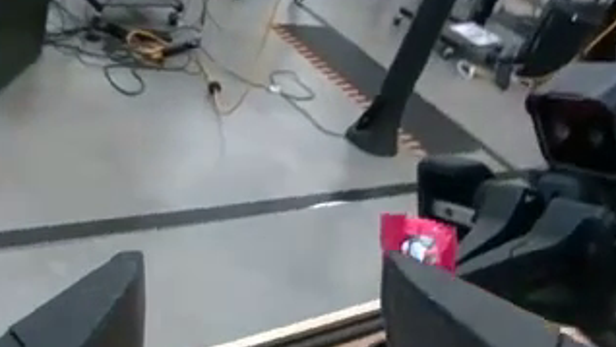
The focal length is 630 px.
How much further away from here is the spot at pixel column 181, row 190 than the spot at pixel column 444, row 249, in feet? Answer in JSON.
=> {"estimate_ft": 6.6}
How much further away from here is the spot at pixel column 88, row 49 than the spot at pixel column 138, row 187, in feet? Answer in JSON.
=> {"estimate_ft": 2.4}
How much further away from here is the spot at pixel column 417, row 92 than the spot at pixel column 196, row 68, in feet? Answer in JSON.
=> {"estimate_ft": 2.6}
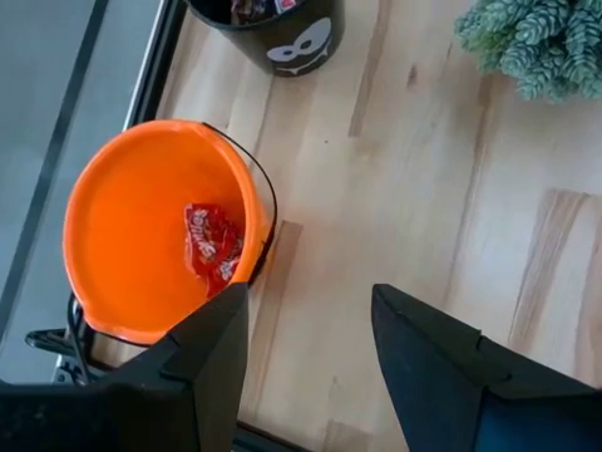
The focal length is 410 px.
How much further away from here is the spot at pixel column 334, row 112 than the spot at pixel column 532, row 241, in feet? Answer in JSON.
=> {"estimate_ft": 0.2}
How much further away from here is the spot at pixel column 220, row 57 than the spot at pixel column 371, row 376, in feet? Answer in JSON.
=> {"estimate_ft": 0.3}
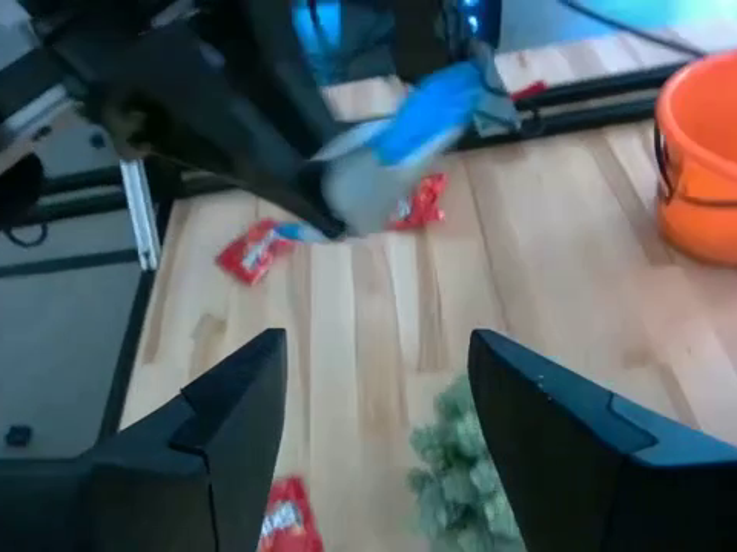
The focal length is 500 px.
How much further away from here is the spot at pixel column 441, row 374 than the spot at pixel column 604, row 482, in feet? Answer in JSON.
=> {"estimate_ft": 1.3}
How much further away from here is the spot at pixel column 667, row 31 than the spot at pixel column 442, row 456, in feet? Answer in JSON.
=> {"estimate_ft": 1.3}
